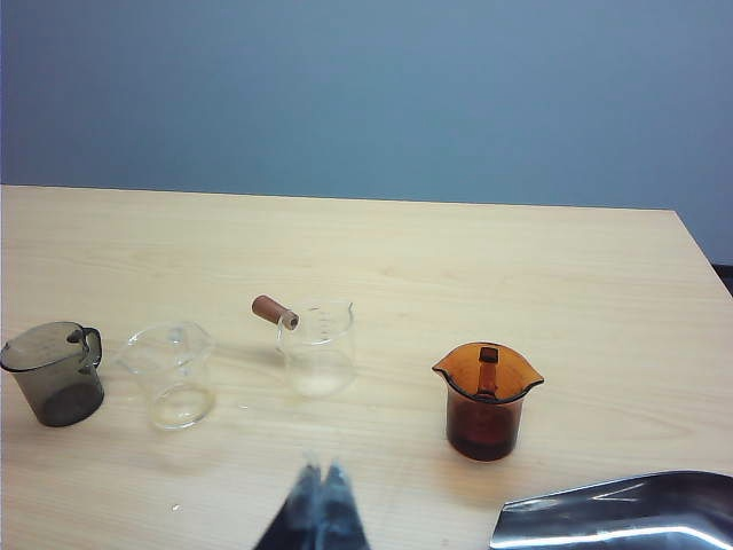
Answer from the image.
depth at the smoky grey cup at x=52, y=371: 0.378 m
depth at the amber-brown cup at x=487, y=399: 0.331 m
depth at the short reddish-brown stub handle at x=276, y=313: 0.441 m
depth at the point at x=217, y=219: 0.710 m
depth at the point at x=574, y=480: 0.347 m
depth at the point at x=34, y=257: 0.638 m
